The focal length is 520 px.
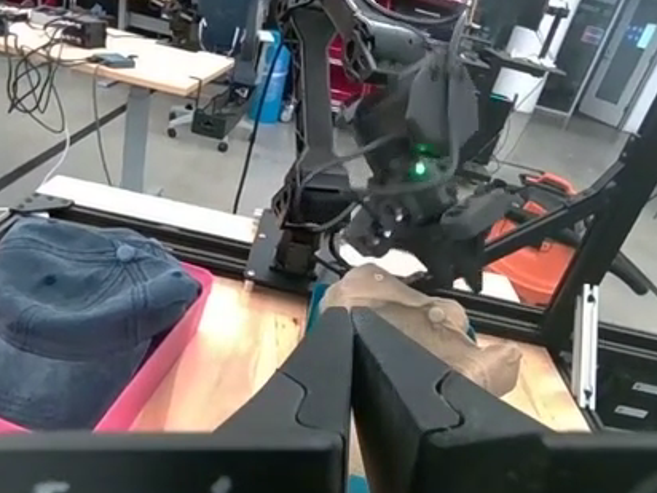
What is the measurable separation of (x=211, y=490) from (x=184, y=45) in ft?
8.604

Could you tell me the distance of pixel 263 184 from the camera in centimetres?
320.0

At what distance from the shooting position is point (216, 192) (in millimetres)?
2930

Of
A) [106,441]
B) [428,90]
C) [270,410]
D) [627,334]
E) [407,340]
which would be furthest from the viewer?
[627,334]

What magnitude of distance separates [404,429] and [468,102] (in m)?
0.411

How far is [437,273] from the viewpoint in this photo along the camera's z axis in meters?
0.538

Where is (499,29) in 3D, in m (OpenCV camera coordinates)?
(1.336, -1.698, 4.080)

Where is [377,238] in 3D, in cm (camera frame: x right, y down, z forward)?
(4.6, -0.8, 49.9)

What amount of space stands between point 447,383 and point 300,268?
61.5cm

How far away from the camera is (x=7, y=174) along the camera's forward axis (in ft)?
8.500

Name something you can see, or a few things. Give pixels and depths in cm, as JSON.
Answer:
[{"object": "pink tray", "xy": [165, 327], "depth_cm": 45.5}]

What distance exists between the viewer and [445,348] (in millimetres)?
508

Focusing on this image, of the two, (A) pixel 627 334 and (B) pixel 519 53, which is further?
(B) pixel 519 53

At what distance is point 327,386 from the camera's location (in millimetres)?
71

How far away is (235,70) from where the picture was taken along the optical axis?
8.643 feet

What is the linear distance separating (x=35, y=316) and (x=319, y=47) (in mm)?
462

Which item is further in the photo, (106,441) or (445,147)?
(445,147)

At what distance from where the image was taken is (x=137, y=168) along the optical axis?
2353mm
